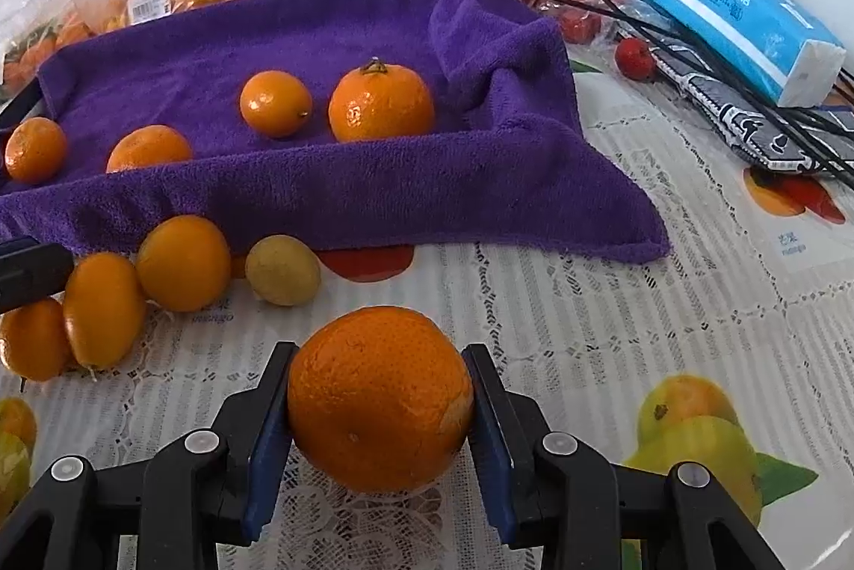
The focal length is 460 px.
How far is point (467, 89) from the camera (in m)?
0.20
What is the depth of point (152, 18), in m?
0.35
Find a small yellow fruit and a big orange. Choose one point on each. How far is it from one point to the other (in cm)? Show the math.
Small yellow fruit: at (282, 271), depth ≈ 14.8 cm
Big orange: at (378, 385), depth ≈ 8.7 cm
Difference across the image ≈ 3.6 cm
Depth difference = 14.8 - 8.7 = 6.1 cm
Total distance = √(difference across the image² + depth difference²) = √(3.6² + 6.1²) = 7.1 cm
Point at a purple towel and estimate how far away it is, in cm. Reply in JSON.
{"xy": [506, 166], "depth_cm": 15.0}
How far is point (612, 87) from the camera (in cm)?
23.2
